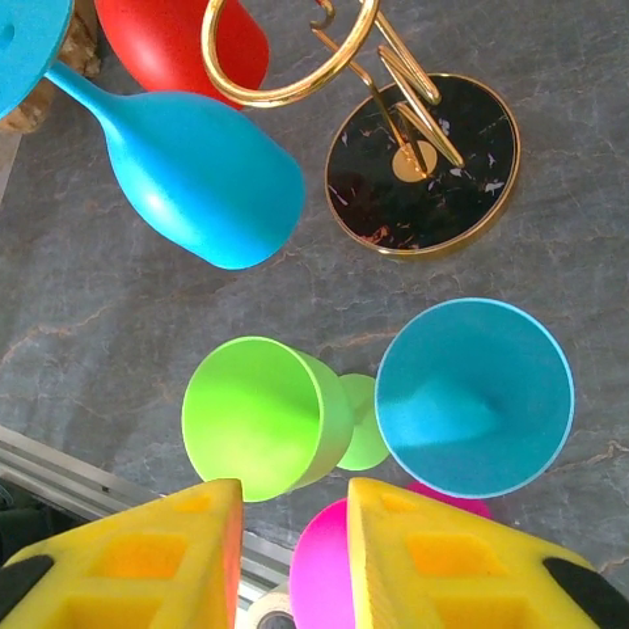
### Camera stays still; the blue cup at (x=475, y=393) moves. Right or left to be horizontally centred?
[a] left
[b] right
[a] left

### Which vertical direction in the image is the pink bowl at (x=320, y=570) from the blue cup at (x=475, y=393)? Select up or down.
[a] down
[b] up
[a] down

### The pink bowl at (x=320, y=570) is the target. Does the green cup at (x=273, y=419) need to go farther from the camera or closer to it to reach it? Select one.
[a] closer
[b] farther
[a] closer

### With the pink bowl at (x=320, y=570) as the reference, is the blue cup at (x=475, y=393) to its left or right in the image?
[a] right
[b] left
[a] right

### With respect to the picture, does the green cup at (x=273, y=419) head down or up to reach the pink bowl at (x=320, y=570)?
[a] up
[b] down
[b] down

### From the camera's view, to reach the green cup at (x=273, y=419), which way must the blue cup at (x=475, y=393) travel horizontally?
[a] right
[b] left
[b] left

### Is the blue cup at (x=475, y=393) wider than 6.4 cm across?
[a] No
[b] Yes
[b] Yes

